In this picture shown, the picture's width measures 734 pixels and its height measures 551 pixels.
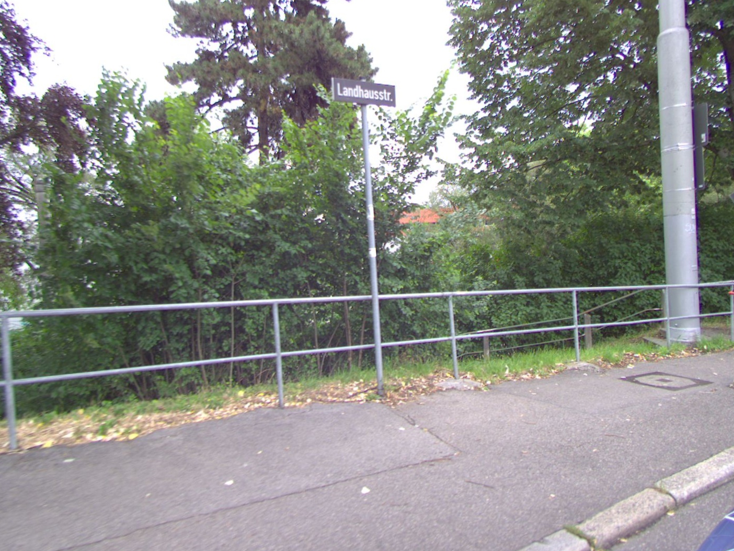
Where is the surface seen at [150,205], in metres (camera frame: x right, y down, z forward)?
(-2.51, -0.78, 5.82)

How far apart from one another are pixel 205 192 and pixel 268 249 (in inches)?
42.2

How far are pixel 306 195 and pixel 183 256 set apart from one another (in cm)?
175

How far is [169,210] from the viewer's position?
17.7ft

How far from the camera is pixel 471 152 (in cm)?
1106

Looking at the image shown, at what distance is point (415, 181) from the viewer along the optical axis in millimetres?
6569

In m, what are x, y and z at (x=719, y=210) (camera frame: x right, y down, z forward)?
(7.69, -1.38, 12.05)

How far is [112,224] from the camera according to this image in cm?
603

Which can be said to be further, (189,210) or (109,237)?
(189,210)

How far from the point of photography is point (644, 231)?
496 inches

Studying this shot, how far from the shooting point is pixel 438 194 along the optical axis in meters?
46.7

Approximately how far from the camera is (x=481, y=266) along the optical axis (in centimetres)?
1307

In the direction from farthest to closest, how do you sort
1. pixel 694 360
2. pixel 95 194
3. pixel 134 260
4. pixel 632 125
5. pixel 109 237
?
pixel 632 125
pixel 694 360
pixel 95 194
pixel 109 237
pixel 134 260

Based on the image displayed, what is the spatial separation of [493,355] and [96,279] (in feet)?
28.6

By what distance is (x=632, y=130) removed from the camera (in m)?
11.6

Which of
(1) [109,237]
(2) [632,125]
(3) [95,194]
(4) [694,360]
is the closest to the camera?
(1) [109,237]

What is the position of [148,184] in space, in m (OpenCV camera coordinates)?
(-2.49, -1.00, 5.72)

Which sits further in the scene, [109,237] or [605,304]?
[605,304]

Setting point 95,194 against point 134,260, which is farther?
point 95,194

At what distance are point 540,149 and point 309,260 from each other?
6537 mm

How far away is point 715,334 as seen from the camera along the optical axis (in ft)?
29.4

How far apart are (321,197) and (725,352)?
606 cm

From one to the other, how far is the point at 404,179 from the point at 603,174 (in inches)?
278
